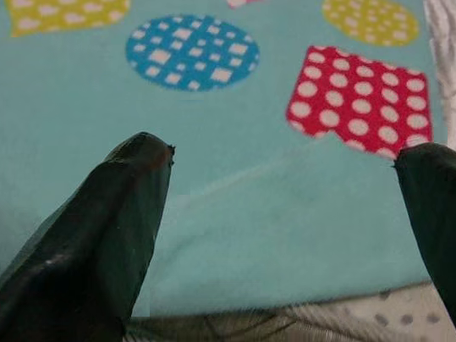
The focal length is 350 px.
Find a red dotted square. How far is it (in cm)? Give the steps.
Pixel: (370, 102)
Edges: (296, 83), (430, 123)
Apparent span = √((430 − 296)² + (123 − 83)²) = 140 px
Actual span ≈ 13.4 cm
Depth = focal length × actual span / apparent span = 350 × 13.4 / 140 = 33.5 cm
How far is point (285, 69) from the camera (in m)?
0.352
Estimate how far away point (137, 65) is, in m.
0.323
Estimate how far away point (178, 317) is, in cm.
20.2
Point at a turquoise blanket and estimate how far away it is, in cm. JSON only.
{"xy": [271, 56], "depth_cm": 36.4}
